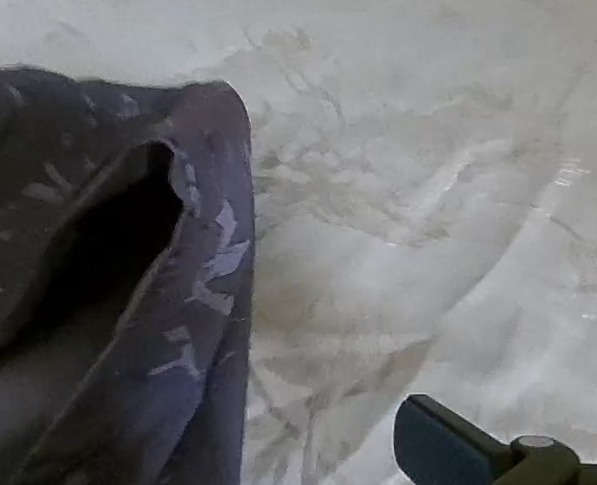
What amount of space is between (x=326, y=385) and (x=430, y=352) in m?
0.041

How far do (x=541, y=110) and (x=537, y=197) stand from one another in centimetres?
8.1

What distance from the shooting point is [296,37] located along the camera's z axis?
39.6 cm

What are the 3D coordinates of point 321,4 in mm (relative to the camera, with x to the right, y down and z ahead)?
(20, -167, 436)

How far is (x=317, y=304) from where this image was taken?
23.5 cm

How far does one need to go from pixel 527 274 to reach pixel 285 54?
0.669 feet

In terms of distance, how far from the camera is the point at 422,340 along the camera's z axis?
0.742ft

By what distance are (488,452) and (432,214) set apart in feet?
0.614

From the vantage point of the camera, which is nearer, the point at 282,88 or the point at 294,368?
the point at 294,368

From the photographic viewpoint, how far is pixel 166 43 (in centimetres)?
38.6

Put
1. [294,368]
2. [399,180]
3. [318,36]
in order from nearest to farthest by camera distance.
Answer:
[294,368] → [399,180] → [318,36]

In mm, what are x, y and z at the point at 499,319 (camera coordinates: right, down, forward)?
(77, 28, 235)

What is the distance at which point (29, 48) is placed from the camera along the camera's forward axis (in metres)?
0.377

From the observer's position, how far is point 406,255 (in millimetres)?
258

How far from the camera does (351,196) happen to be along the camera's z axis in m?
0.283

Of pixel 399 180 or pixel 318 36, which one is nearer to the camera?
pixel 399 180

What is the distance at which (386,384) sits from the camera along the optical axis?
21.0 centimetres

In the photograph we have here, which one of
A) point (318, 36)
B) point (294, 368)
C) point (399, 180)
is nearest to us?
point (294, 368)

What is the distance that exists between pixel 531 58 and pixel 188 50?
0.220 meters

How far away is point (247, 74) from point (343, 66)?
5.7cm

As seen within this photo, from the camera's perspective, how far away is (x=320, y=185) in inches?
11.32

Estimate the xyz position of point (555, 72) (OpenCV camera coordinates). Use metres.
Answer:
(0.166, -0.107, 0.378)
